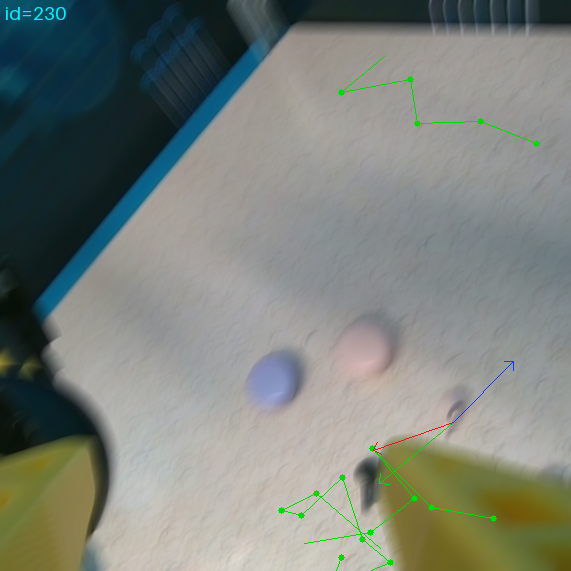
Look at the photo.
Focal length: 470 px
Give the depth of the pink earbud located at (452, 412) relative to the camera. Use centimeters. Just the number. 33.7
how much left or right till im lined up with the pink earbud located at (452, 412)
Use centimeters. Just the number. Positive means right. 16.0
